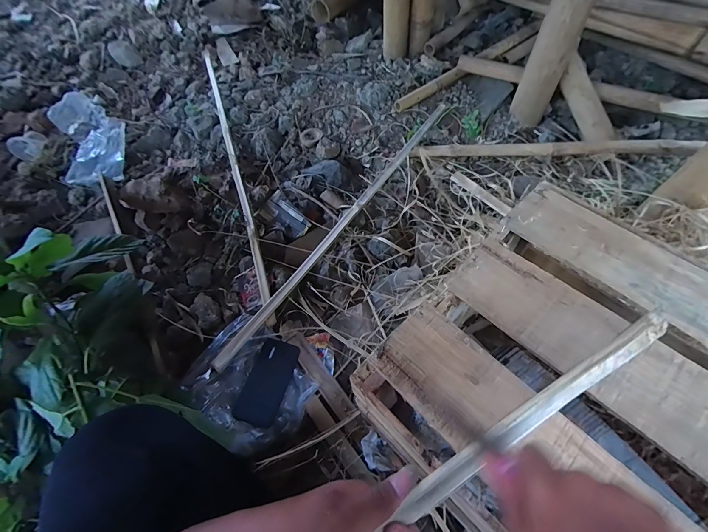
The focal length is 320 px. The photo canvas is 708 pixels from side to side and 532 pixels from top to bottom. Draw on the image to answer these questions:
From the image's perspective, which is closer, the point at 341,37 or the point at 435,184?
the point at 435,184

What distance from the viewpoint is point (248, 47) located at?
1.187 m

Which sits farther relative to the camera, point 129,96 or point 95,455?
point 129,96

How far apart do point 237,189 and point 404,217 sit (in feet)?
1.445

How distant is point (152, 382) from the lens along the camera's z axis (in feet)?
1.855

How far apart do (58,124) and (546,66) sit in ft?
4.635

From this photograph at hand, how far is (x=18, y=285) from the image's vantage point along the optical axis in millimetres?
507

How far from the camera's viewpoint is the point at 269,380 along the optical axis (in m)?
0.631

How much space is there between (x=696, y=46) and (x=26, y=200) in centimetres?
182.4

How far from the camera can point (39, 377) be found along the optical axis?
441 mm

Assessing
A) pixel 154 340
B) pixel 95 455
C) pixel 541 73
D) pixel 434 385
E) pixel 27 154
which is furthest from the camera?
pixel 27 154

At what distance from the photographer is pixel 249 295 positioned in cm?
73.5

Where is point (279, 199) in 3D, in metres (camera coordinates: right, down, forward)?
(-0.201, -0.177, 0.858)

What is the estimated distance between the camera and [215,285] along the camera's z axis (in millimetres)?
763

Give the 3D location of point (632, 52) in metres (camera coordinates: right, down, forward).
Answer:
(0.943, -0.723, 1.085)

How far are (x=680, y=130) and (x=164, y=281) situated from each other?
1.534 meters

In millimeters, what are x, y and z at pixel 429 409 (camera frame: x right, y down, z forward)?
(69, 131, 293)

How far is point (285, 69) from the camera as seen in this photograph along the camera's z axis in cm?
111.1

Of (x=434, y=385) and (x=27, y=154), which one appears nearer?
(x=434, y=385)

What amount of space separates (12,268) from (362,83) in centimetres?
98.1

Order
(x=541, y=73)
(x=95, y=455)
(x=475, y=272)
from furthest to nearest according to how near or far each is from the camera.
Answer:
(x=541, y=73) → (x=95, y=455) → (x=475, y=272)

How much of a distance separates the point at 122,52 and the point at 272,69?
23.60 inches

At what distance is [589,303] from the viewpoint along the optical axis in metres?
0.336
